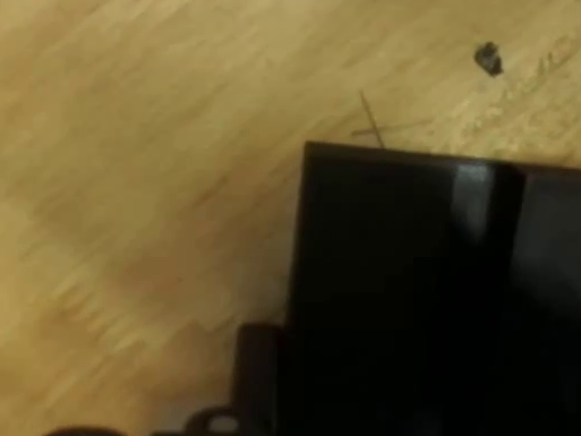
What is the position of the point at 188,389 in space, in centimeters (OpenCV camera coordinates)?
(-2.1, 3.5, 16.7)

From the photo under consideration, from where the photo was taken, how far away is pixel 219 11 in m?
0.148

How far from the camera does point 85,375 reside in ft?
0.543

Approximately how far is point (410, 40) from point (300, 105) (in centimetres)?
2.3

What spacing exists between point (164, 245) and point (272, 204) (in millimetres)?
22

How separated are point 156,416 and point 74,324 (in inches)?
1.00

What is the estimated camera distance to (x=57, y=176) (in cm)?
15.5

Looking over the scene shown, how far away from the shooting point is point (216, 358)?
165mm

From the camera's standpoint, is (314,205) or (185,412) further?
(185,412)

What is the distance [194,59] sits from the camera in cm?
15.0

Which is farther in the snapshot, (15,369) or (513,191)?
(15,369)

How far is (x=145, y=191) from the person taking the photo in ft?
0.511

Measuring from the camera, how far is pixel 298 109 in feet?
0.500

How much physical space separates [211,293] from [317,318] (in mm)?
25

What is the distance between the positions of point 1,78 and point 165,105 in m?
0.029

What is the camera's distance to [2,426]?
0.551 ft

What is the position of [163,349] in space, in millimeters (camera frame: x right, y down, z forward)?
(-25, 26, 164)

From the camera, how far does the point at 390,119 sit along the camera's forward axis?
153mm

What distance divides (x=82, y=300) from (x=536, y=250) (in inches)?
3.36

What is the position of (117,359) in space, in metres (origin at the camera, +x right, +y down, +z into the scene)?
(-0.035, 0.028, 0.165)

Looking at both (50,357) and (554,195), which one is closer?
(554,195)
